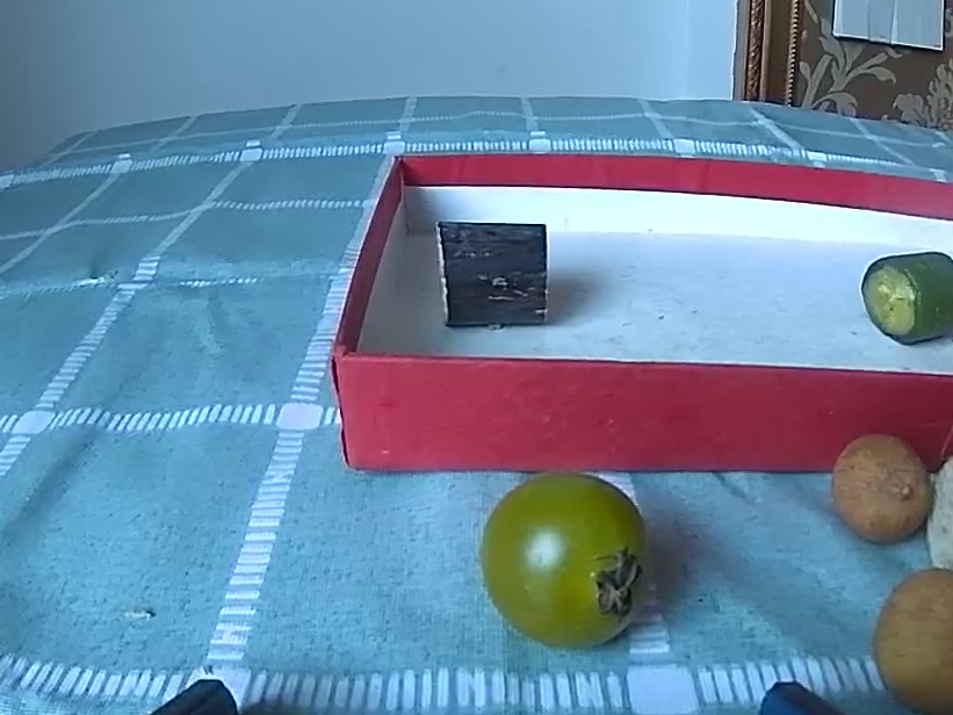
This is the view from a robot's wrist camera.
Does the green tomato at (567, 542) fit in 8 cm of space side to side? (yes/no)
Answer: Yes.
Which is farther away in this picture, the green tomato at (567, 542) or the tray?
Answer: The tray, I'd say.
